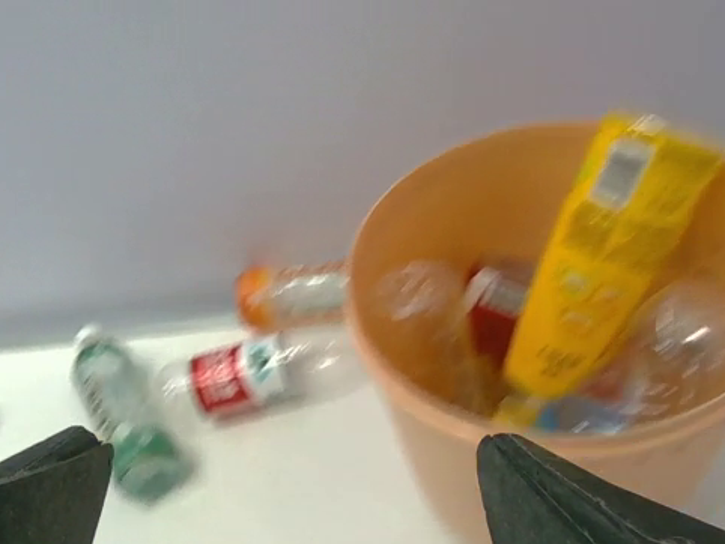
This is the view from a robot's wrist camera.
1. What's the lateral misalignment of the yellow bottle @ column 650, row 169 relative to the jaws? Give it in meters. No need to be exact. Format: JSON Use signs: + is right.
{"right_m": 0.18}
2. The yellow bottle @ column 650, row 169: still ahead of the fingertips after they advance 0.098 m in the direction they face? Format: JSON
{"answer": true}
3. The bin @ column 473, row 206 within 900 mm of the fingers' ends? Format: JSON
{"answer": true}
